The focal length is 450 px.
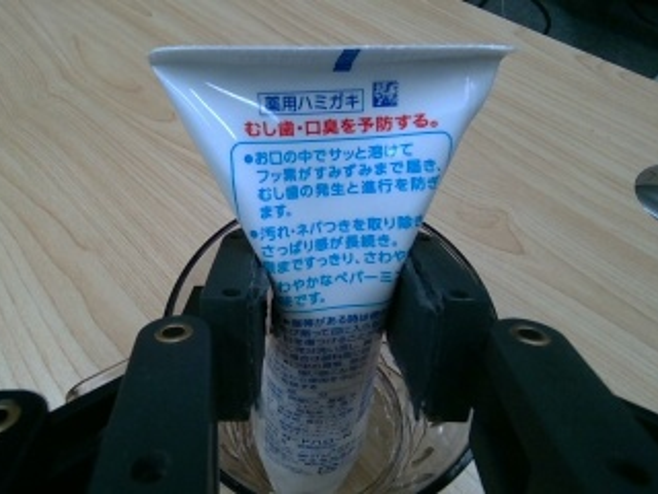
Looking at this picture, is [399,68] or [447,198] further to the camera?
[447,198]

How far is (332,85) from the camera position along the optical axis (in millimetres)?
74

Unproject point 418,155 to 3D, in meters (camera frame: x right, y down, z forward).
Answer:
(0.016, -0.016, 0.082)

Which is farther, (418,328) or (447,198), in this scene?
(447,198)

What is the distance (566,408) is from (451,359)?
2.1 centimetres

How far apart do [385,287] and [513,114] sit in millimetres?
242

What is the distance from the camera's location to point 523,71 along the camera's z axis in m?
0.311

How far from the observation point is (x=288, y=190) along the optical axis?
8.0 centimetres

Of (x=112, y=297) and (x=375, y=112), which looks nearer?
(x=375, y=112)

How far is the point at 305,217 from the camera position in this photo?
82 millimetres

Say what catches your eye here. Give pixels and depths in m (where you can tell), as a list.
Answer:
- glass [194, 272]
- tube [327, 206]: 0.082 m

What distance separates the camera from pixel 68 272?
221 mm

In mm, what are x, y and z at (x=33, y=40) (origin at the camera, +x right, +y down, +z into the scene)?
(-232, -163, 330)

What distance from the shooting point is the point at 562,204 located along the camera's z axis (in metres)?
0.250

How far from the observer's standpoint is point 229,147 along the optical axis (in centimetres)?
7.7

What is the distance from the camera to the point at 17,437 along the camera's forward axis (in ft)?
0.167

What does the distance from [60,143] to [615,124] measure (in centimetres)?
34.4

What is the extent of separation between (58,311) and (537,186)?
0.855 feet
